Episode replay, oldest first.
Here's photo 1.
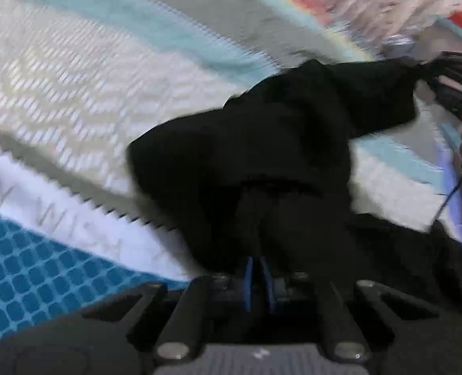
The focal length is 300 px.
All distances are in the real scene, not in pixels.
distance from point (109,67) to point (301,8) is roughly 57.2 centimeters
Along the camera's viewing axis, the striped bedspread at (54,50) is 24.8 centimeters out.
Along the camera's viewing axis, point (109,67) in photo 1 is 28.0 centimeters out.
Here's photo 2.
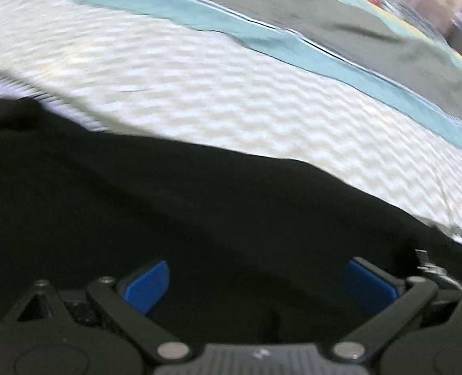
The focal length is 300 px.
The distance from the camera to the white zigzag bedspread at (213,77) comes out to 37.8 centimeters.
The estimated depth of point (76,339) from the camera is 5.9 centimeters.
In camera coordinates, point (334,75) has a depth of 49.2 centimeters.
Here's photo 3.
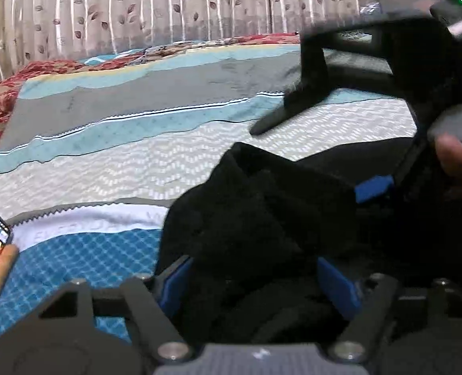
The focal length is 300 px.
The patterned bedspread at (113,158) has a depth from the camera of 49.9 centimeters.
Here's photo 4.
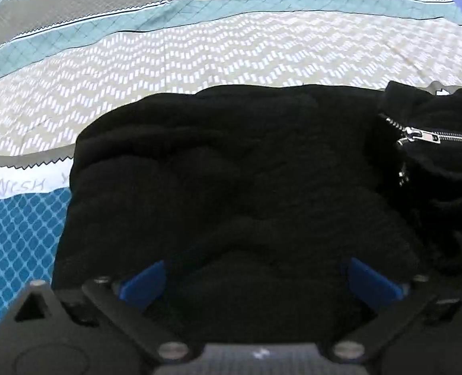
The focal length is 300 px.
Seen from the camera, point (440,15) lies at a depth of 44.8 centimeters.
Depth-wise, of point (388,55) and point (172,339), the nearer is point (172,339).
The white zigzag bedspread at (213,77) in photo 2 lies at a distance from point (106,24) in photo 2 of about 20.4 centimeters.
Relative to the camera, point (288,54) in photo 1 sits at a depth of 53.0 centimeters.
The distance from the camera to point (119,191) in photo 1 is 20.7 centimeters.
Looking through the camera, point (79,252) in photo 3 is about 26.6 centimeters away.
